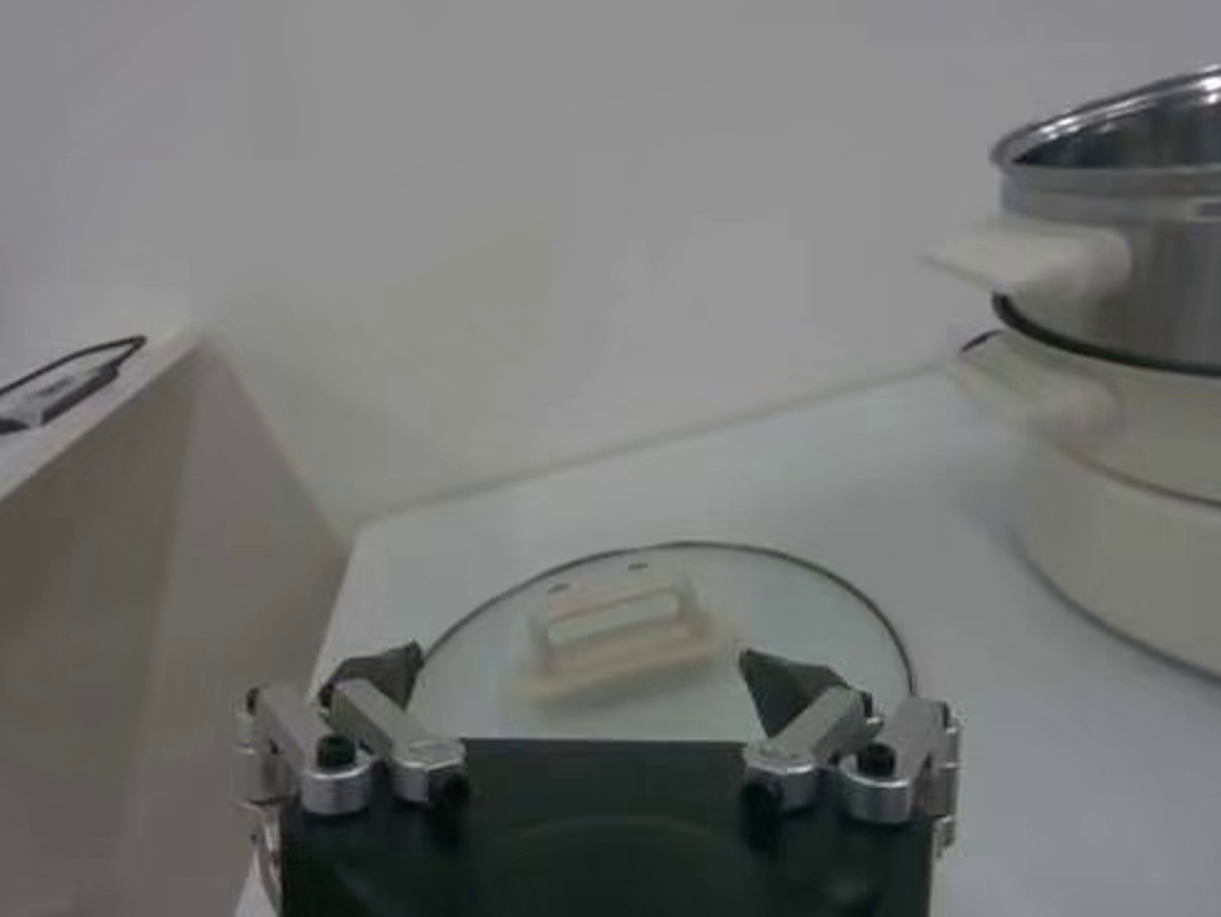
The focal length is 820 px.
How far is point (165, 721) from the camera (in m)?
0.820
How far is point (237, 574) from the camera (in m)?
0.763
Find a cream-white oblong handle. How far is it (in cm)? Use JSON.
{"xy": [1042, 262], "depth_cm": 31.8}
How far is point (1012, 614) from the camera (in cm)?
42.3
